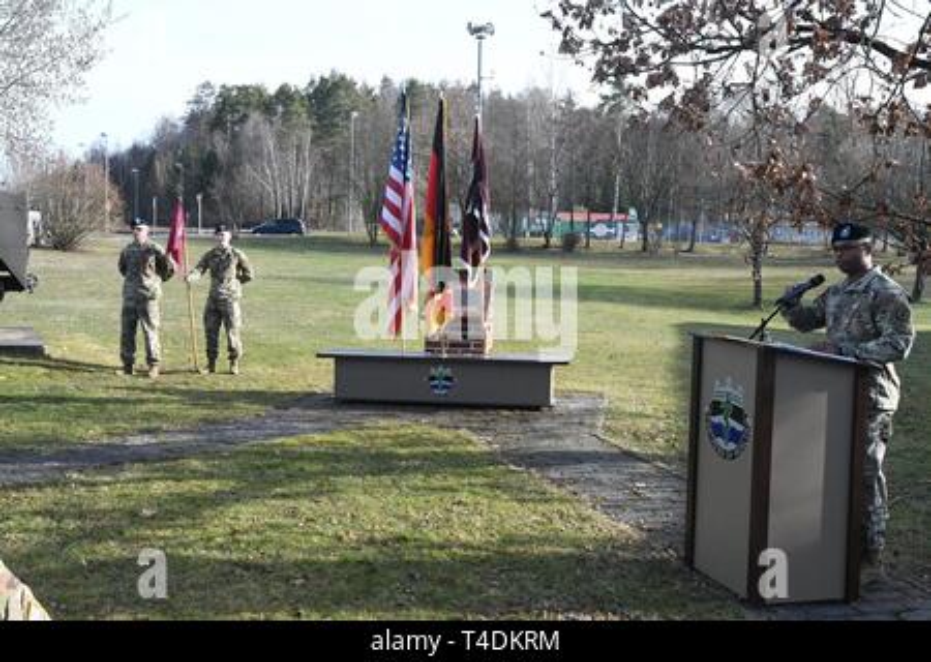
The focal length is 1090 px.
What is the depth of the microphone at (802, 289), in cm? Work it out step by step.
Edge pixels: (779, 306), (821, 273)
Real size across the line of sight ≈ 30.0 cm
Apparent size = √((821 - 779)² + (306 - 273)²) = 53 px
Distance = focal length · real size / apparent size = 1090 · 30.0 / 53 = 617.0 cm
